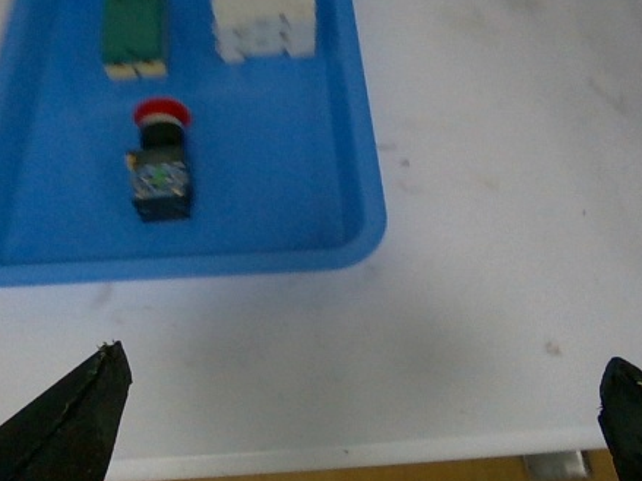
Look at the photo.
Relative to the jaws, the side-to-side position of the white block at (263, 13) is 3cm left.
Relative to the jaws, the side-to-side position of the green-and-cream block at (132, 3) is 13cm left.
Relative to the jaws, the side-to-side position of the button is 9cm left.
To be level with the white block at (263, 13), the gripper must still advance 36cm.
Only counting the approach direction, the green-and-cream block at (132, 3) is forward of the fingertip plane by 37cm.
